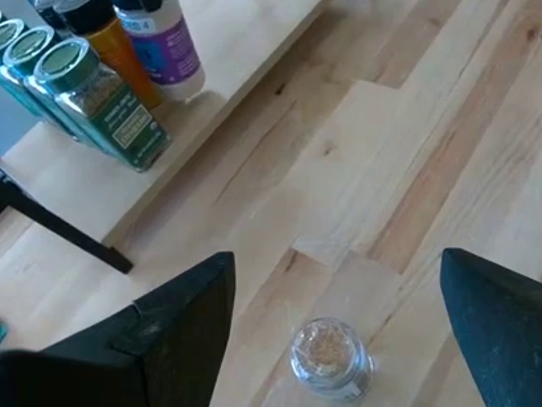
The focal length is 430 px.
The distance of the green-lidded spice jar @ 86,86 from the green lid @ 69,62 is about 18 mm.
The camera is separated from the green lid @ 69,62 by 289 mm.
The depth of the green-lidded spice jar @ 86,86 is 299 mm.
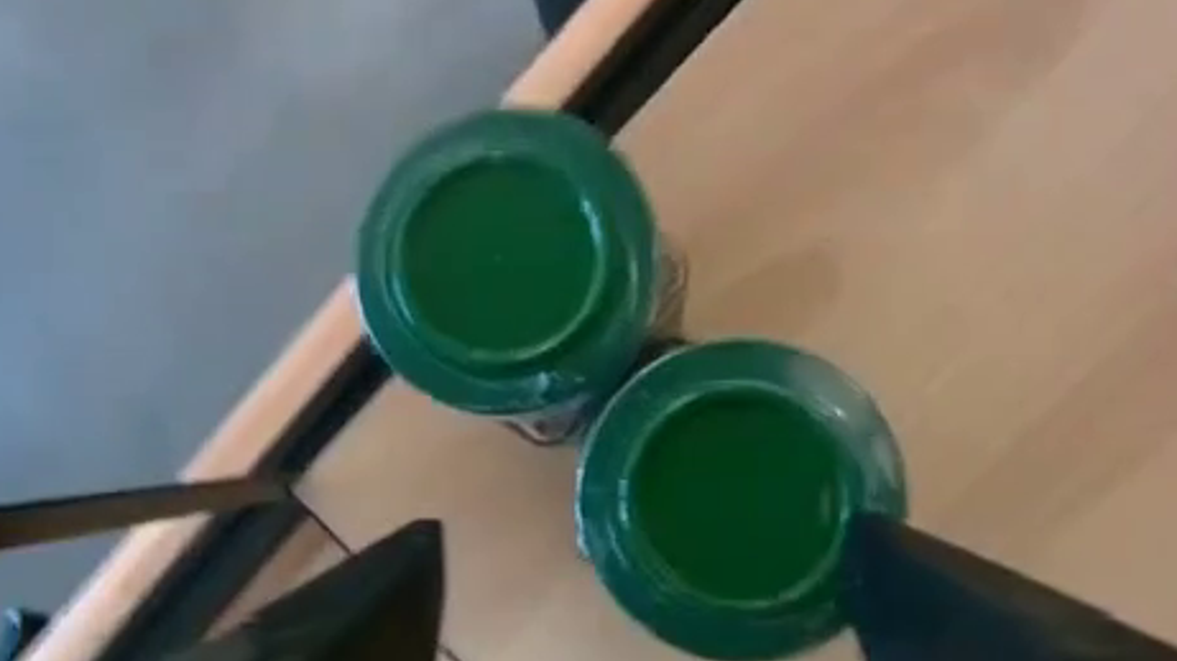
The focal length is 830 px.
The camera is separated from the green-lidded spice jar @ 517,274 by 112 mm.
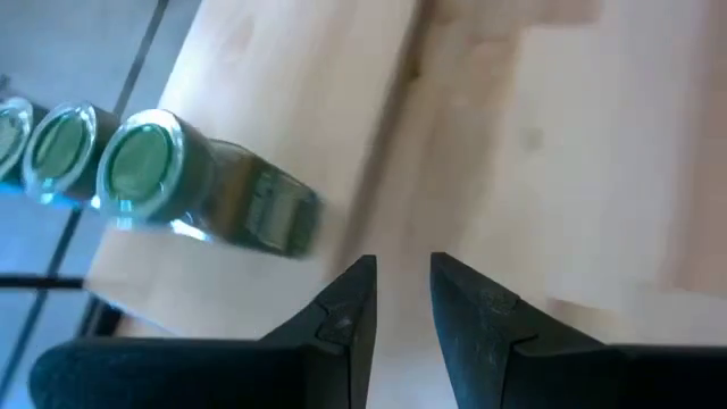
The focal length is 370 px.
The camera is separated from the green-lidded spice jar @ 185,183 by 132 mm.
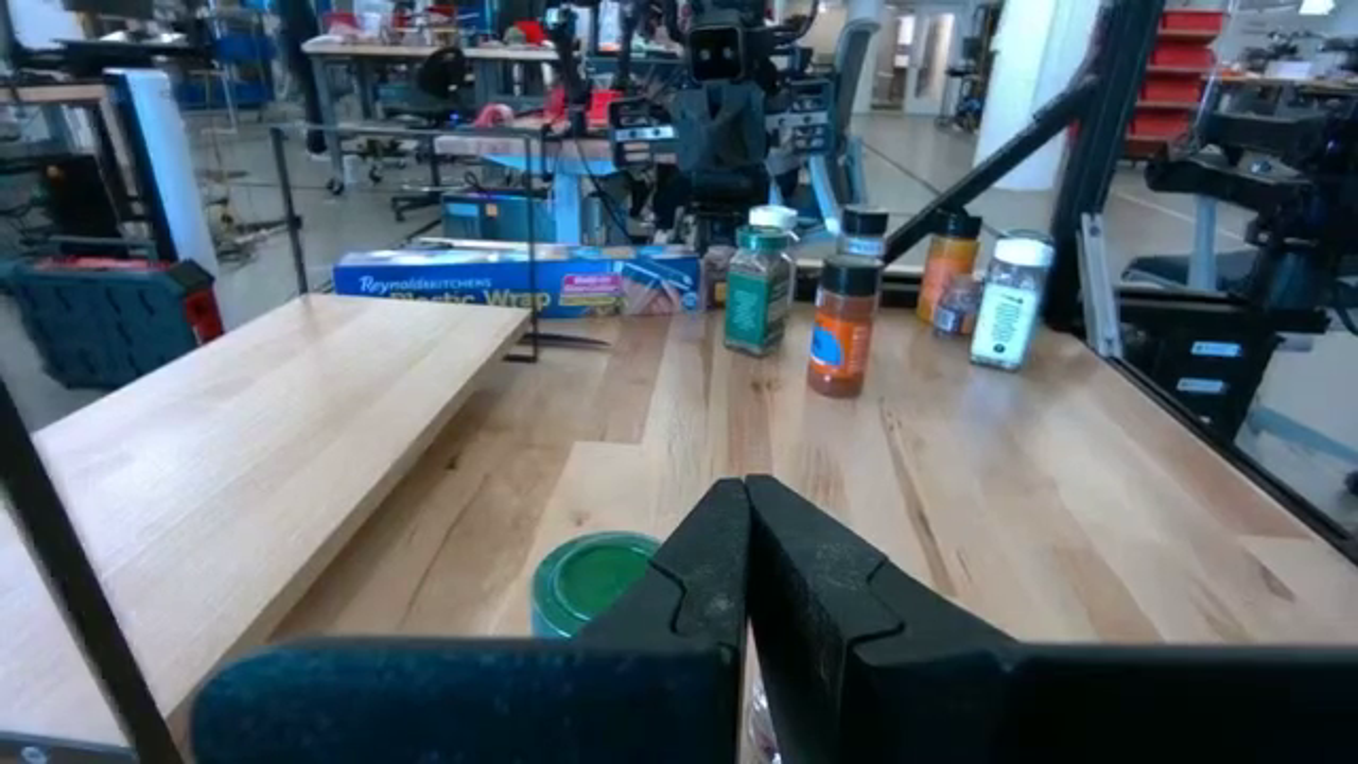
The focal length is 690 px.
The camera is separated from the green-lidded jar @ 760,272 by 571 mm.
